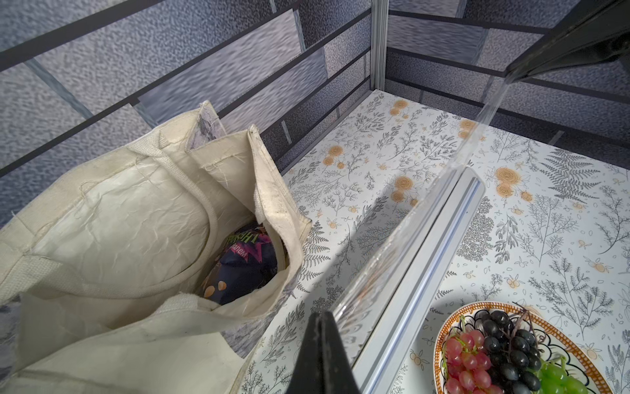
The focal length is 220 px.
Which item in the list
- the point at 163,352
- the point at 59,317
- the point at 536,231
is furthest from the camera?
the point at 536,231

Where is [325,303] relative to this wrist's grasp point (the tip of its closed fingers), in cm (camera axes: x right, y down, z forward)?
(1.2, 13.4, 31.1)

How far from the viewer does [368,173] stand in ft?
1.833

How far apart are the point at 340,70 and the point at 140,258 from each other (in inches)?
24.71

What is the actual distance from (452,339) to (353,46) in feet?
2.263

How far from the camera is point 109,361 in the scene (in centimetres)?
18.0

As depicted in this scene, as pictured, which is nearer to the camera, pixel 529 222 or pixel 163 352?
pixel 163 352

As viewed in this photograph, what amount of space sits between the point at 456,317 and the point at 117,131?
22.65 inches

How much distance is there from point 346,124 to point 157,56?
18.74 inches

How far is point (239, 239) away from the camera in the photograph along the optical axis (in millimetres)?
381

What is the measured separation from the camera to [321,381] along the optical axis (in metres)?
0.061

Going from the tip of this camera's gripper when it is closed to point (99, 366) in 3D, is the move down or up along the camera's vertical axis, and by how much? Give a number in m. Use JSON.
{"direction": "down", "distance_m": 0.076}

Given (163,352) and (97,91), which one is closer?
(163,352)

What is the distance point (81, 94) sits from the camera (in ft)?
0.954

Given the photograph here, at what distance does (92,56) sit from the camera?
0.935 feet

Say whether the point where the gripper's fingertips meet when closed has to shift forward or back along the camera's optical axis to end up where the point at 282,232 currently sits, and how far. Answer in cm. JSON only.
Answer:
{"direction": "forward", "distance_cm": 10.7}

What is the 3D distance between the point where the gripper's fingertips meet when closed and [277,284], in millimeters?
114

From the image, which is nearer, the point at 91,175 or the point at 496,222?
the point at 91,175

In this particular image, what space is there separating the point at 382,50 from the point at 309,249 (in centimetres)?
62.8

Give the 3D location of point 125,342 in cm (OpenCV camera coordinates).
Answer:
(-15.0, 10.7, 17.2)

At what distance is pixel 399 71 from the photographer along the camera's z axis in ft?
2.394

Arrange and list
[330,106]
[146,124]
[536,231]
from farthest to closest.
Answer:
[330,106] > [536,231] > [146,124]

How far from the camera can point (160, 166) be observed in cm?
29.0

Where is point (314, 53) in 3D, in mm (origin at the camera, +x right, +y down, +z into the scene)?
(-9, -333, 554)

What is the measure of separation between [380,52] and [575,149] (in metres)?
0.564

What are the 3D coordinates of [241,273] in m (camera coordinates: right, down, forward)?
(-0.119, 0.113, 0.342)

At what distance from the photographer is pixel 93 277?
26.5cm
